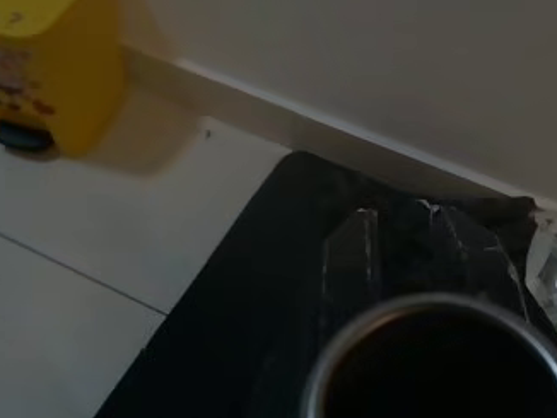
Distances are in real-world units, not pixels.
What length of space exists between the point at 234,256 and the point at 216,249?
31 mm

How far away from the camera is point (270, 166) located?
40.19 inches

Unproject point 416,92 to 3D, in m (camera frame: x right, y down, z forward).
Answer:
(0.174, -0.146, 0.844)

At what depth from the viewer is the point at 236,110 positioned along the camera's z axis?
40.77 inches

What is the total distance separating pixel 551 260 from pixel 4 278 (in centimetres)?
71.1

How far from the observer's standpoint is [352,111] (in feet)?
3.04

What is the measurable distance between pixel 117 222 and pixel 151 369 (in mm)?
228

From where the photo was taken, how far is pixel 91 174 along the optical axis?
40.65 inches

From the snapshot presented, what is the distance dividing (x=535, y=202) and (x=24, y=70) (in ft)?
2.24

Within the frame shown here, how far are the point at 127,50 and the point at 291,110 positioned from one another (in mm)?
285

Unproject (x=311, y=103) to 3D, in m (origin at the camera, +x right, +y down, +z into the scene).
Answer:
(0.049, -0.148, 0.956)

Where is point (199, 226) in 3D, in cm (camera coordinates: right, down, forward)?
(-10.7, 2.3, 97.1)

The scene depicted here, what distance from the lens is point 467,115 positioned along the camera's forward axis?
828mm

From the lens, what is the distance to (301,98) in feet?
3.14

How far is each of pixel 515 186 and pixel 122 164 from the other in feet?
1.86

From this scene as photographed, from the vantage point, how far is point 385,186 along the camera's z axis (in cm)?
96.6

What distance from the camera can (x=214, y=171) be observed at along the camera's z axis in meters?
1.02

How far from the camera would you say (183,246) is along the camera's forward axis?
95.3 centimetres
